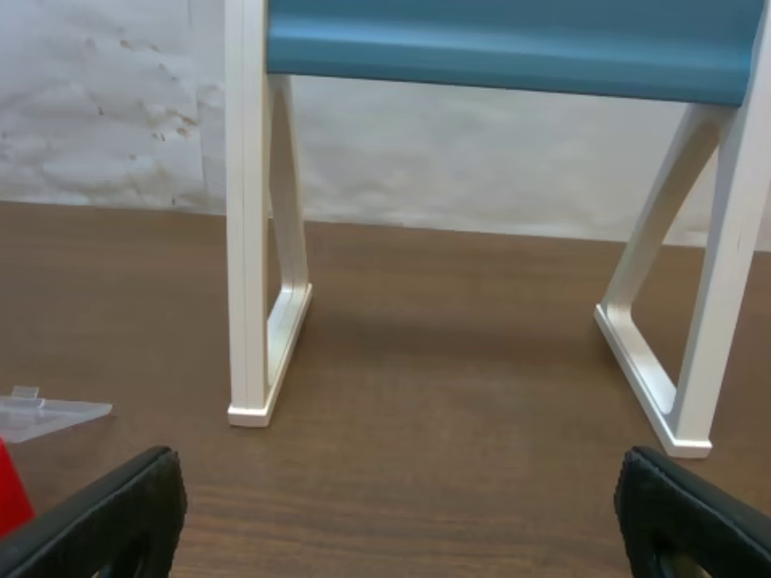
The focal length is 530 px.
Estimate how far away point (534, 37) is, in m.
0.276
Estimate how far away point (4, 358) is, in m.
0.381
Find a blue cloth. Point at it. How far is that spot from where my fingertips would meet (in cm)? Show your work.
Where the fingertips would meet: at (401, 479), depth ≈ 9.7 cm
Blue cloth: at (636, 48), depth ≈ 27.5 cm
Forward = object depth - fingertip depth = 27.5 - 9.7 = 17.8 cm
Right of the fingertips ≈ 12.5 cm
Down from the fingertips ≈ -16.3 cm
Distance = √(forward² + right² + down²) = √(17.8² + 12.5² + (-16.3)²) = 27.2 cm
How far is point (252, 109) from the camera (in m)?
0.284
